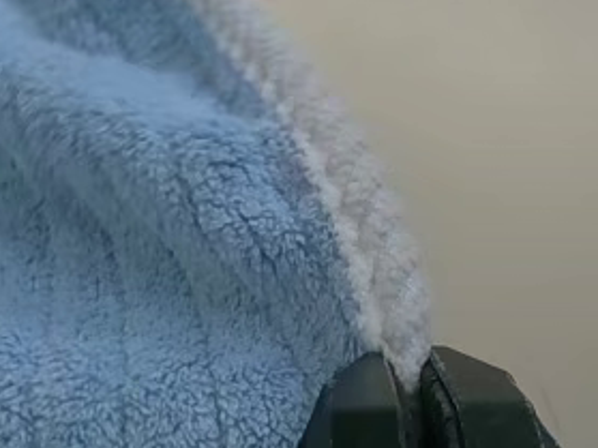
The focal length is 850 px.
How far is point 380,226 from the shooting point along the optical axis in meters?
0.100

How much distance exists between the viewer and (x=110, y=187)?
0.382 ft

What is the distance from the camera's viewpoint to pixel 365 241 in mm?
98

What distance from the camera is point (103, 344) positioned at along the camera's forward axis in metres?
0.108

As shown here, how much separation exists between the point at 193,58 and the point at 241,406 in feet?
0.185

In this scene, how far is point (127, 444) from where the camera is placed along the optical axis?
0.322 feet

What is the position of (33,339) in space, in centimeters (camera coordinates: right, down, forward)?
(-3.5, 1.5, 11.1)

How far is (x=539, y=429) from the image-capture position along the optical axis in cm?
7.3

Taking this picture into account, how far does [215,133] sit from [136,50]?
33 mm

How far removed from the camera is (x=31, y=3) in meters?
0.158

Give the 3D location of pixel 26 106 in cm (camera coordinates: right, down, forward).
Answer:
(-4.0, -1.7, 12.8)

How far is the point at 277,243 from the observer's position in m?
0.101

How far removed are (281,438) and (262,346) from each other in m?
0.012

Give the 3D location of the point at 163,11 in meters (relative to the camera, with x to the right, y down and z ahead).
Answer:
(-0.022, -0.034, 0.141)

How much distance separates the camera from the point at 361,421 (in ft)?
0.240

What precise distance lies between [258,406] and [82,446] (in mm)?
23

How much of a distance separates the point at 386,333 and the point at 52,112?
2.51 inches
